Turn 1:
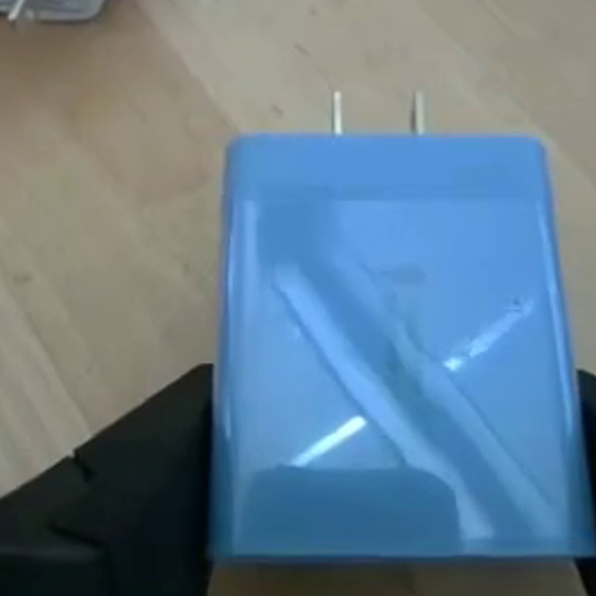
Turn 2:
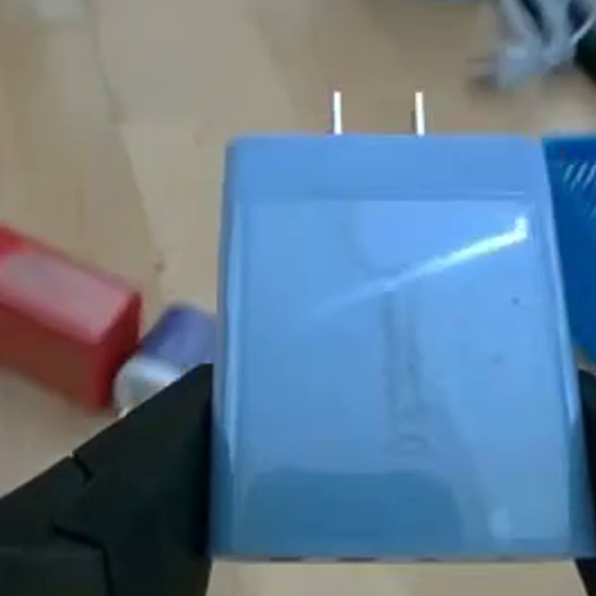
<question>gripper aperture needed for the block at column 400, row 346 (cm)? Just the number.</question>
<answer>4.3</answer>
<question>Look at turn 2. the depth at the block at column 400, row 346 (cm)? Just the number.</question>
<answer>8.8</answer>
